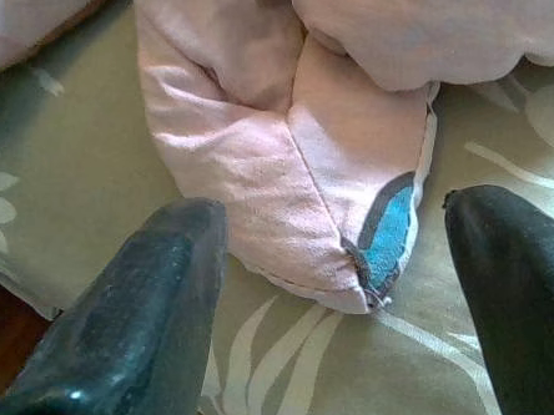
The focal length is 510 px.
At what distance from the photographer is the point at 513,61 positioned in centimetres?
14.8

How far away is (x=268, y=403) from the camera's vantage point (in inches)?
7.32

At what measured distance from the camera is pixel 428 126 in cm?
16.1

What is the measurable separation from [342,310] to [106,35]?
14.2 cm

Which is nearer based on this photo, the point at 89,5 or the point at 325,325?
the point at 325,325

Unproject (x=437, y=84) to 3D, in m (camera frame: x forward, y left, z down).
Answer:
(0.163, -0.054, -0.042)

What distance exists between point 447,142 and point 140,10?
0.114m

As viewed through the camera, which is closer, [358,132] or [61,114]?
[358,132]

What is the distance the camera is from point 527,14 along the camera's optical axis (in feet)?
0.434

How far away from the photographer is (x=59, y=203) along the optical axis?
21.0cm

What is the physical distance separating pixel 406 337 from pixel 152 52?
12.5 centimetres

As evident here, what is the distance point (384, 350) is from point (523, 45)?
0.105 m

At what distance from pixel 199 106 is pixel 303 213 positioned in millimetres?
49

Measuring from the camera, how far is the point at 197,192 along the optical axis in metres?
0.164

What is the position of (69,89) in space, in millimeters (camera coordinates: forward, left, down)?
(205, 83, -48)

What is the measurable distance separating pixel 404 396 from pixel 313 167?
0.081m

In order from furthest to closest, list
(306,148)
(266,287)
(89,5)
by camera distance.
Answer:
(89,5) → (266,287) → (306,148)

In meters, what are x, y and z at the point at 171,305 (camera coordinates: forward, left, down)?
(0.064, 0.013, 0.012)

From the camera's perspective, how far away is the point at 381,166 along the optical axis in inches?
5.96

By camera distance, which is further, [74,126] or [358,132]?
[74,126]

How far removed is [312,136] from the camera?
5.99 inches

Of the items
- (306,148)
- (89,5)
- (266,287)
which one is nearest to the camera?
(306,148)

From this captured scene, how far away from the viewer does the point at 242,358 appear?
0.608 ft
